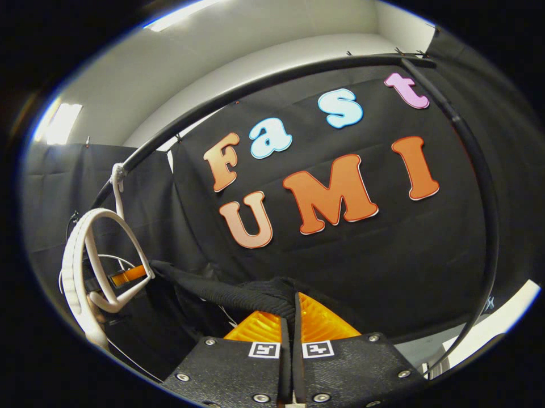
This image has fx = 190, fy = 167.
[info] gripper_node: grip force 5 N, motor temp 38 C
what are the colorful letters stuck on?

a black cloth backdrop

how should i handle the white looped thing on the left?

grip its frame gently, don't bend it

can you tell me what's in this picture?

a fisheye view from a gripper with orange fingers, facing a black cloth with colorful letters spelling "fast umi", with a white looped object hanging on the left.

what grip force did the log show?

5 N

Next, the distance between the black rail at (265, 79) and pixel (230, 212). Report lengths in cm. Roughly is fine.

94

